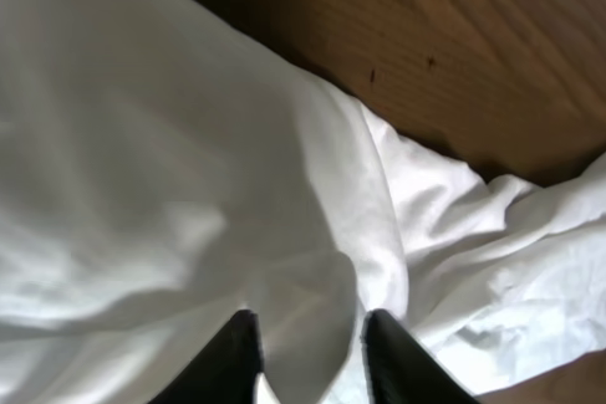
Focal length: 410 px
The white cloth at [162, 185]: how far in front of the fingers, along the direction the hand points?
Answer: 46 millimetres
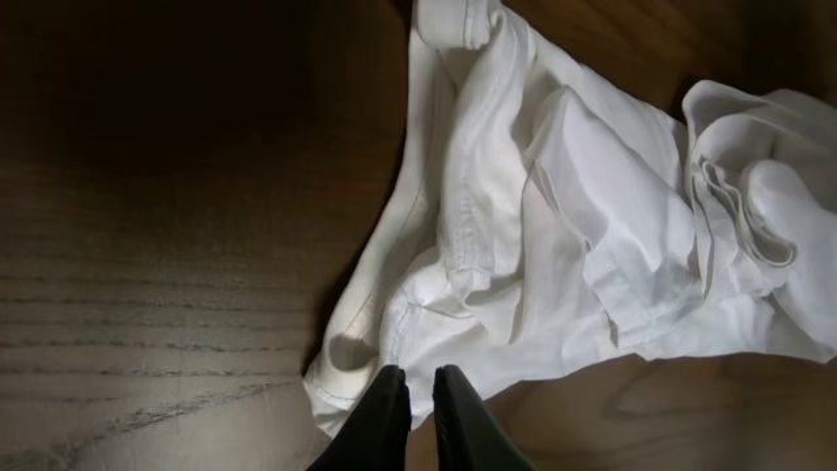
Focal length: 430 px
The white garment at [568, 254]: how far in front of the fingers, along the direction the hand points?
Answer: 101 millimetres
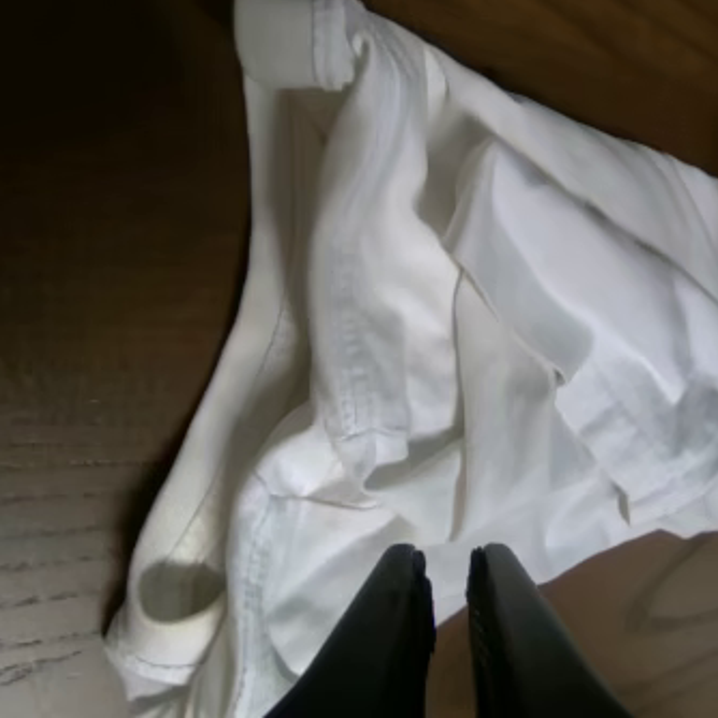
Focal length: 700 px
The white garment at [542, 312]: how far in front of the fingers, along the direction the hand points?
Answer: 108 millimetres
